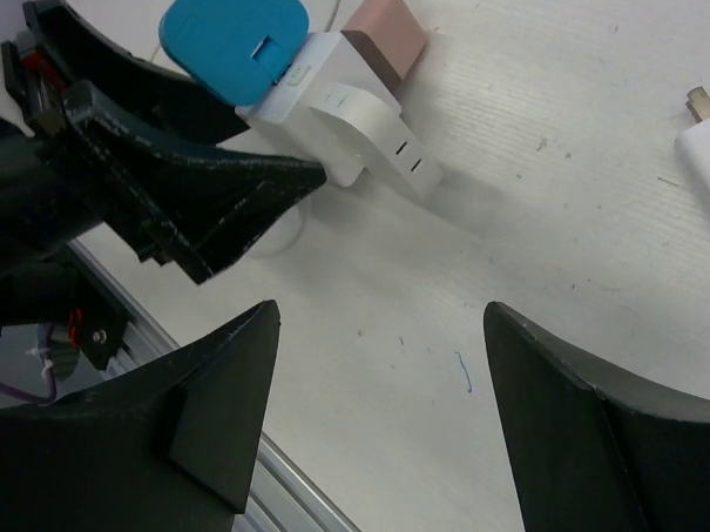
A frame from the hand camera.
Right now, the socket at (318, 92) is 13.1 centimetres from the gripper tips.
